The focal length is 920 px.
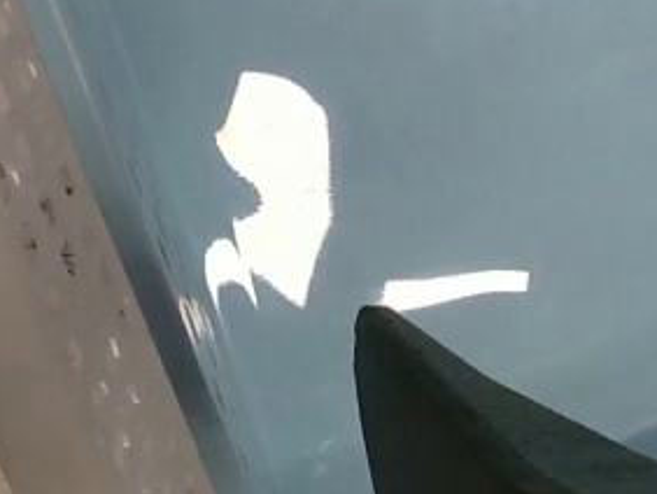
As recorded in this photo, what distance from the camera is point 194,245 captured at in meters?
0.24

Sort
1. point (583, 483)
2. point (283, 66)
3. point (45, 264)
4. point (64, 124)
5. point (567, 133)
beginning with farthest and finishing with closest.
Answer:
point (567, 133) > point (283, 66) > point (64, 124) > point (45, 264) > point (583, 483)

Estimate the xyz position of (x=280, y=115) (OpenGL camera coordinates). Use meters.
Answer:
(-0.013, 0.034, -0.238)

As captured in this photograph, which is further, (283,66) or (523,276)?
(523,276)

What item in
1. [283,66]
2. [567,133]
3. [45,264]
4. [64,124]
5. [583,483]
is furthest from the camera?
[567,133]

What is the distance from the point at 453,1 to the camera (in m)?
0.24

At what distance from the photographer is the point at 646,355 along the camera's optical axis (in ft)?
0.98

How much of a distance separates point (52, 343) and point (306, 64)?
0.12m

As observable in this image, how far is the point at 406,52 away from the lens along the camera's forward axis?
0.794 feet

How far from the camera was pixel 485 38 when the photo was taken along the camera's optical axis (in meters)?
0.25

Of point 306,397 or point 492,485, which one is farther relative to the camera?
point 306,397

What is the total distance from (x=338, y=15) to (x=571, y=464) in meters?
0.17

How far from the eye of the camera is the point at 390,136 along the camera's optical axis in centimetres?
24.9

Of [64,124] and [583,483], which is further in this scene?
[64,124]

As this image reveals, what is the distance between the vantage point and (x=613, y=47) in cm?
25.7

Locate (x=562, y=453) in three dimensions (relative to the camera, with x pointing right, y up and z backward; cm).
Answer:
(2.1, -1.9, -9.0)

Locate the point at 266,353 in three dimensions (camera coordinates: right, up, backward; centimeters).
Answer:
(-1.8, -3.0, -26.1)

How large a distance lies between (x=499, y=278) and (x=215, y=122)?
96mm

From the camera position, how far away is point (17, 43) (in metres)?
0.15

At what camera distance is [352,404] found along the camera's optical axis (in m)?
0.27

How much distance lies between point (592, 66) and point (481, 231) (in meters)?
0.05
